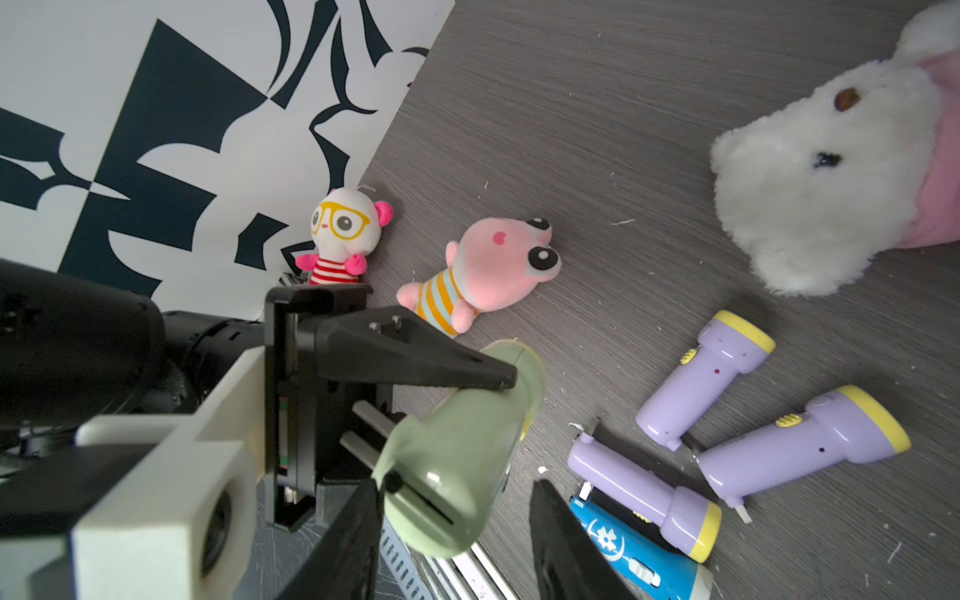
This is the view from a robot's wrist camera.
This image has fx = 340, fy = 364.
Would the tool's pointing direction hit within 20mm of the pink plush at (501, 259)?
No
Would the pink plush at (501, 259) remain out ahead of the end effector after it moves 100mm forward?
Yes
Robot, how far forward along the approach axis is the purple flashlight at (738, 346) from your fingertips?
163mm ahead.
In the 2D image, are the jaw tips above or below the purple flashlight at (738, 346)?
The jaw tips appear below the purple flashlight at (738, 346) in the 2D image.
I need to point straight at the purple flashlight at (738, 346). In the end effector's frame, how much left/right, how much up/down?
Go 218mm to the right and 60mm down.
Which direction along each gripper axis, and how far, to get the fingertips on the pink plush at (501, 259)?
Shift 37mm to the right, 28mm down and 264mm forward.
